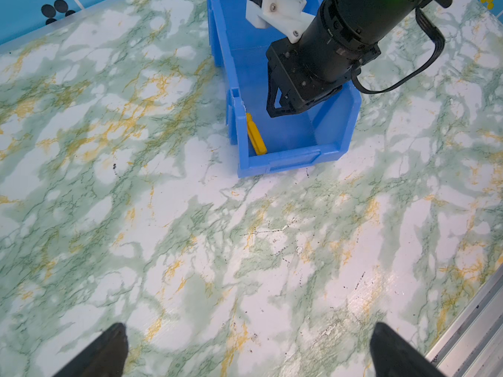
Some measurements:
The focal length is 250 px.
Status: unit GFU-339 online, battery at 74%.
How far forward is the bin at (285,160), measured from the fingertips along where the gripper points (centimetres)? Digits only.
25.4
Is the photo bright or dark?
The photo is bright and evenly lit.
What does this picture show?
It shows a blue bin on a marble-patterned surface, with a black device reaching over it.
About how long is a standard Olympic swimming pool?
50 metres
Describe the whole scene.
A blue open bin with something yellow inside sits on a white surface with green and yellow marbling. A black device with a cable hangs over the bin, near a white object. Dark, blurry gripper fingers show at the bottom, and a metallic strip runs along the lower right.
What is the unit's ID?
GFU-339
